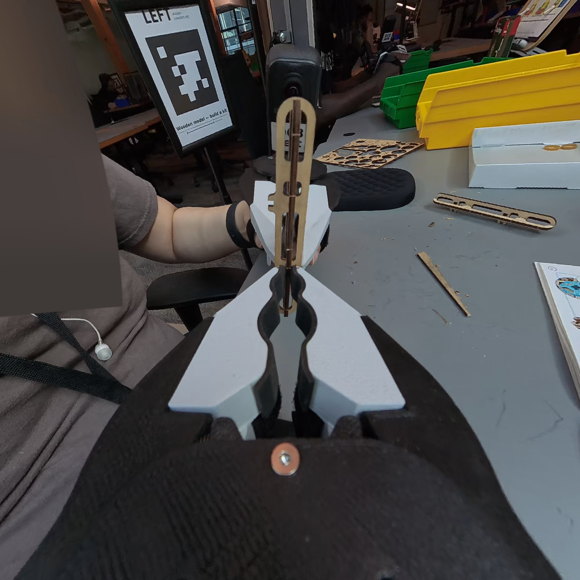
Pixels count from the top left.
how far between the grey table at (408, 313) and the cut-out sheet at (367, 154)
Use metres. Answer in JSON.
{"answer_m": 0.471}

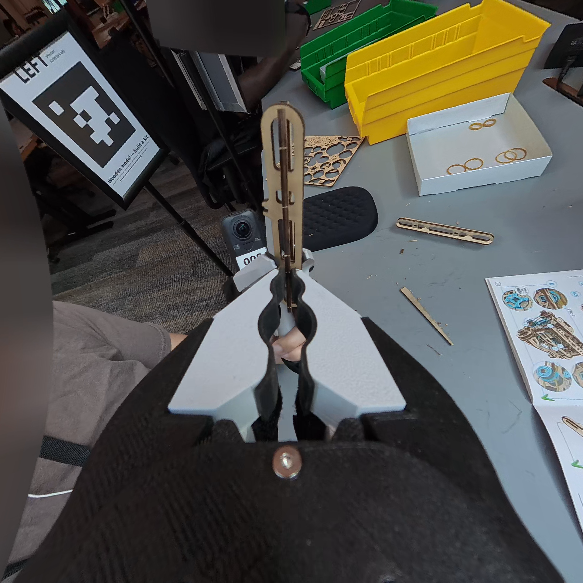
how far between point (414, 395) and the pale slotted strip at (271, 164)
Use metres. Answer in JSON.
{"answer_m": 0.102}

